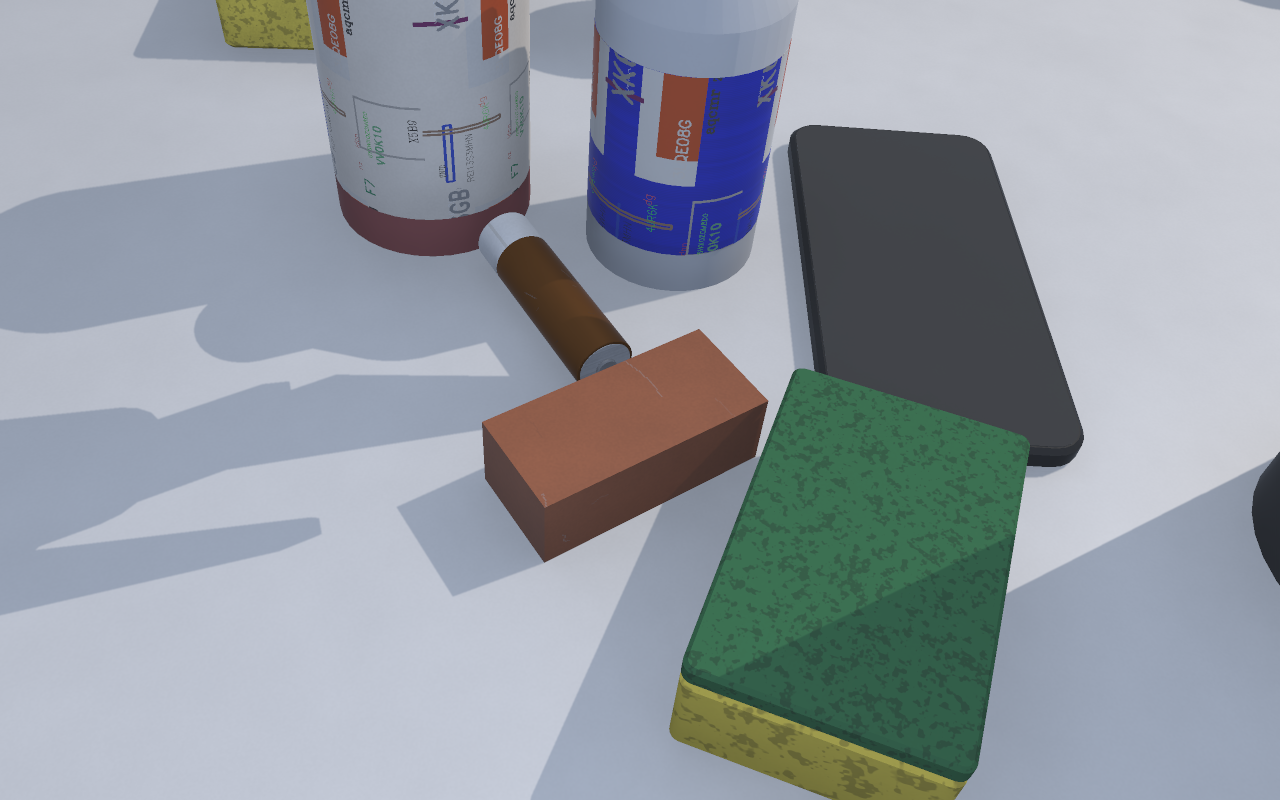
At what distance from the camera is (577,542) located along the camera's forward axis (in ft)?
0.926

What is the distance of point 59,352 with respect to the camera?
12.43 inches

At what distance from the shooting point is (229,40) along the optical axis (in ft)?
1.394

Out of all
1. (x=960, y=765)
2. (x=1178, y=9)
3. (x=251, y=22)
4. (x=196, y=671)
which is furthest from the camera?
(x=1178, y=9)

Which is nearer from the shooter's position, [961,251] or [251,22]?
[961,251]

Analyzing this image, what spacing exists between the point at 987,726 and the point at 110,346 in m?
0.260

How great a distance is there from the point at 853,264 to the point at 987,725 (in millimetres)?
155

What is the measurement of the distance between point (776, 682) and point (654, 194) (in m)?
0.158

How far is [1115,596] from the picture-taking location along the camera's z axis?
285 millimetres

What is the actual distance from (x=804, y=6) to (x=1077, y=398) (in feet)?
0.779

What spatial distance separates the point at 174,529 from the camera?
278 millimetres

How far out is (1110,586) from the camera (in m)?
0.287

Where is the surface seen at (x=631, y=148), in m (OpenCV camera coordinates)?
(-0.002, -0.073, 0.317)

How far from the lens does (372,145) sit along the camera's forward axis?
326mm

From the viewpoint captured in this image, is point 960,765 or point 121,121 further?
point 121,121

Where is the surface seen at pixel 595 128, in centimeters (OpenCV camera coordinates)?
(-1.3, -8.1, 32.8)

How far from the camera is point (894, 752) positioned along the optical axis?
0.218 metres
